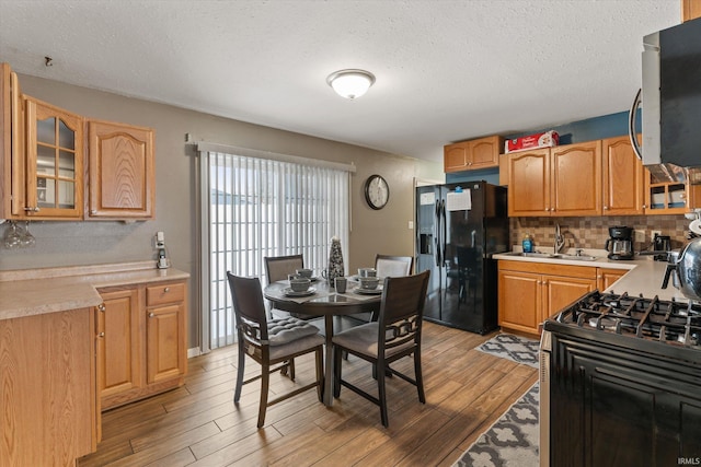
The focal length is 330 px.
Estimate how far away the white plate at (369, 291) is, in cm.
227.1
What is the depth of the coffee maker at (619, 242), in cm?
319.3
